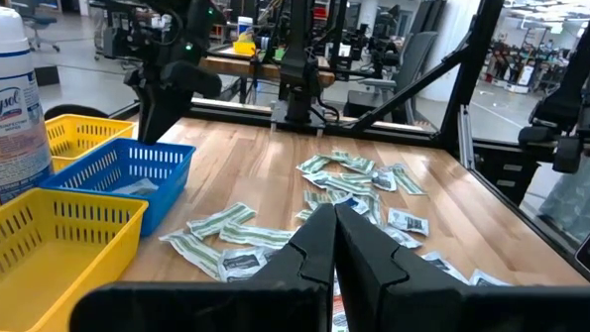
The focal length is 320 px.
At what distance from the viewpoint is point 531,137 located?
0.775 meters

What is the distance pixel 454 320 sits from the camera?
0.036 meters

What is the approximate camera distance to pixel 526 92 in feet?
12.774

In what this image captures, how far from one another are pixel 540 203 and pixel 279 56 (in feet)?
7.331

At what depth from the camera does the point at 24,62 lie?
0.920 ft

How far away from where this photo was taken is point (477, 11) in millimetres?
655

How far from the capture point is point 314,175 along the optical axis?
0.542m

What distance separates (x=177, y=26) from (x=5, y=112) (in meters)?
0.207

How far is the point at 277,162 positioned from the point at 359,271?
51.0 centimetres

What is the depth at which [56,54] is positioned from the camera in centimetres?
465.7

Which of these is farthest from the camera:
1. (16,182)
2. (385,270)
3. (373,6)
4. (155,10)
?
(373,6)

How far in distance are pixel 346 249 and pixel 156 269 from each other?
0.938 feet

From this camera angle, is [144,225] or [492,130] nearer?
[144,225]

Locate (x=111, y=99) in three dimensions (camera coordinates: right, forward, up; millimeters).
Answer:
(-1829, 3242, 663)

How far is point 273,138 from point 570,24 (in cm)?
440.9

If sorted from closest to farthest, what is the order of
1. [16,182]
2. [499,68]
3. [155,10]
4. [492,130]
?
[16,182] → [155,10] → [492,130] → [499,68]

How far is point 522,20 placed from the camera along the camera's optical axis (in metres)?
3.652

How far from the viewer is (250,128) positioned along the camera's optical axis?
72.8 cm

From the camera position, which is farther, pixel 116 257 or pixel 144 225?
pixel 144 225

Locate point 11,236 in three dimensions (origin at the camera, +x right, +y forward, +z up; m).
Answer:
(-0.251, 0.288, -0.062)

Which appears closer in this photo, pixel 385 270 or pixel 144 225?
pixel 385 270

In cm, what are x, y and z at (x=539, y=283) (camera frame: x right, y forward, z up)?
(28.1, 35.5, -13.6)

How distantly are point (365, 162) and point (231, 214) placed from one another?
12.13 inches
